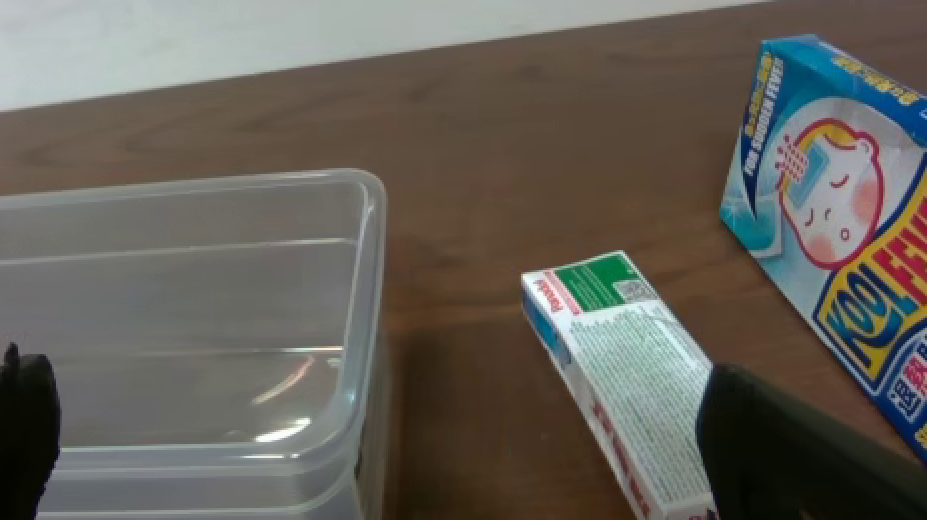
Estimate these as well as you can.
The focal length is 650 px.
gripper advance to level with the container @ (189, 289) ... 7.1 inches
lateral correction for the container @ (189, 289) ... left
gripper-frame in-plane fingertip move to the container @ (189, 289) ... left by 3.5 inches, then down by 4.0 inches
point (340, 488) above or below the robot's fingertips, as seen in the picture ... below
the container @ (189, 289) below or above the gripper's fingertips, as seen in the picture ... above
